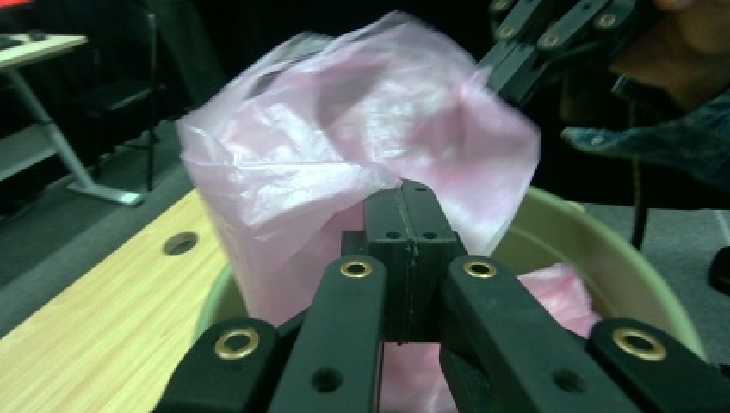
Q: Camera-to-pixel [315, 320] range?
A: Looks like 6.0 centimetres.
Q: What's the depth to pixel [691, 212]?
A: Somewhere near 134.8 centimetres.
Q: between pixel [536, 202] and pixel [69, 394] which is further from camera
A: I'd go with pixel [69, 394].
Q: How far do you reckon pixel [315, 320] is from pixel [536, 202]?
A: roughly 20.1 centimetres
